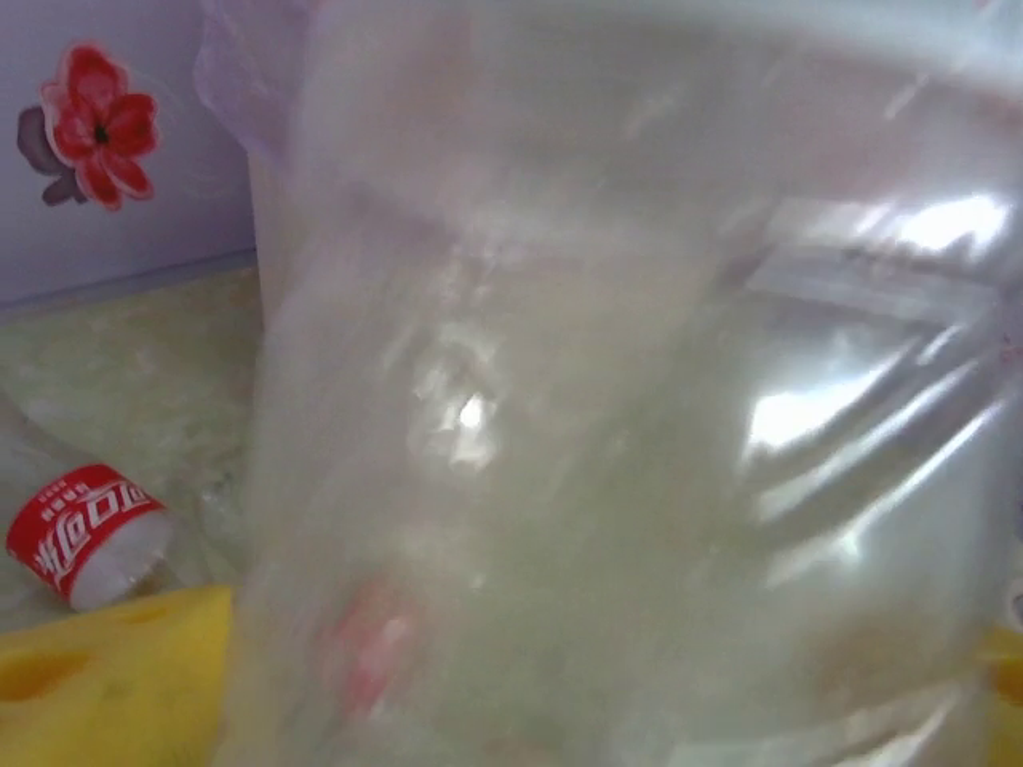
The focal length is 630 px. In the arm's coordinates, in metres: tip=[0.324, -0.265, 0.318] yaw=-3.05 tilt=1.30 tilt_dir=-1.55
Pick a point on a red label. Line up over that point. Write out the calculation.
Red label: at (80, 510)
Spot straight below the gripper: below the picture
Error right in the picture ≈ -0.166 m
Error up in the picture ≈ 0.126 m
Picture right, in the arm's axes = (cos(yaw), sin(yaw)) = (cos(-3.05), sin(-3.05)) = (-0.996, -0.091)
Picture up, in the arm's axes = (-sin(yaw), cos(yaw)) = (0.091, -0.996)
Move = error right * picture right + error up * picture up = -0.166 * (-0.996, -0.091) + 0.126 * (0.091, -0.996) = (0.177, -0.110) m
Goal = tip + move = (0.324, -0.265) + (0.177, -0.110) = (0.501, -0.375) m
Length of the move = sqrt(0.177^2 + (-0.110)^2) = 0.208 m
Lined up to begin with (within 0.02 m)? 0.208 >= 0.02, so no
